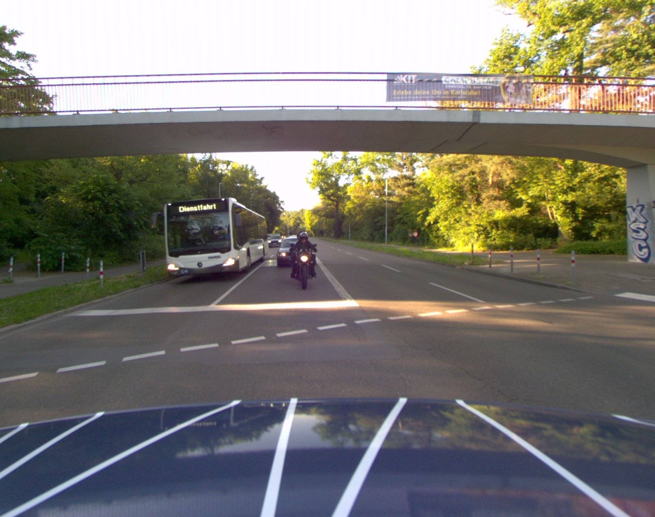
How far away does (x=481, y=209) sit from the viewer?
25.2 metres

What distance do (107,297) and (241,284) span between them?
13.2 ft

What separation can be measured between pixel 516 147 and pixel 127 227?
1875cm

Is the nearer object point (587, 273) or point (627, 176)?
point (587, 273)

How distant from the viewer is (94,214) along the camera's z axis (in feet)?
50.6

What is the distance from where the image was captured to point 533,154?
1375 cm

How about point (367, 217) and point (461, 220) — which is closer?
point (461, 220)

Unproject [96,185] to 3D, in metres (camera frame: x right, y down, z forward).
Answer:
(-12.82, -4.02, 16.34)

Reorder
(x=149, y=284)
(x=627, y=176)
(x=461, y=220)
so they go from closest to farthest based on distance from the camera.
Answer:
(x=149, y=284), (x=627, y=176), (x=461, y=220)

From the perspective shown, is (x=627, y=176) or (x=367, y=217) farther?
(x=367, y=217)

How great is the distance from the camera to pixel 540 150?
13175mm

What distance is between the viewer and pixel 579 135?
39.6ft

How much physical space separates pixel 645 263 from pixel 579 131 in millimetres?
6440

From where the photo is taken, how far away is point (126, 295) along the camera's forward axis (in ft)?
30.7

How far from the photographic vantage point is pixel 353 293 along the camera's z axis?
898 cm

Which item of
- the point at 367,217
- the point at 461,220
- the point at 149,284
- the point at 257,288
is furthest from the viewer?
the point at 367,217

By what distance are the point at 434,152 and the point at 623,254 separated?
39.8ft

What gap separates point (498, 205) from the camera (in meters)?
25.3

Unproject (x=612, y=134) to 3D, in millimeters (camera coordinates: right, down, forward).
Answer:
(9811, -4350, 12094)

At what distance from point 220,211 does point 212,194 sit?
39.4 m

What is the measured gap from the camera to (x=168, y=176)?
20498 millimetres

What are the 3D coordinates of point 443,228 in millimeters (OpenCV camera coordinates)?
(9868, -2736, 29321)

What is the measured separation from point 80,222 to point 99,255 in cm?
202
